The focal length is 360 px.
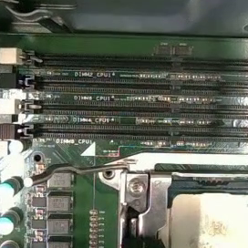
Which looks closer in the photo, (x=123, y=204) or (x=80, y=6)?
(x=80, y=6)

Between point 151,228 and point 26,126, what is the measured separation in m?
0.070

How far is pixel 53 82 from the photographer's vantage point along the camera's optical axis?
161 mm

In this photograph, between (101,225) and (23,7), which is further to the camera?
(101,225)

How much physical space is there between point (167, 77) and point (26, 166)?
76 millimetres

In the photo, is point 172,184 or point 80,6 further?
point 172,184

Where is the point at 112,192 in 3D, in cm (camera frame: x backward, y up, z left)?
(-16.7, -3.2, 0.5)

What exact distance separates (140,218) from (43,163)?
0.050 m

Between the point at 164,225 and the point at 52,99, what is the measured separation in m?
0.076

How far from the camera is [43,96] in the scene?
0.160 meters

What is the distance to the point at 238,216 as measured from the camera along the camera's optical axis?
0.528 feet

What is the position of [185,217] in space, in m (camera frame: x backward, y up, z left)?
(-0.161, -0.041, -0.027)

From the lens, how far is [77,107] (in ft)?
0.535

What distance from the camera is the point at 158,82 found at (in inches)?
6.45

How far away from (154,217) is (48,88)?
0.245 ft

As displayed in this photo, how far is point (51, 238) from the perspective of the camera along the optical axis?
0.535ft

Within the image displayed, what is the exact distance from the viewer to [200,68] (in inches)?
6.46

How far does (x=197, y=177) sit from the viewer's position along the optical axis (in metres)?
0.165

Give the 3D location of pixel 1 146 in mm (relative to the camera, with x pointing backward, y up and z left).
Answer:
(-162, -10, 55)

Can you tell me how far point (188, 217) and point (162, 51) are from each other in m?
0.075

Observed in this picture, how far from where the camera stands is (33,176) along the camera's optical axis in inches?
6.49
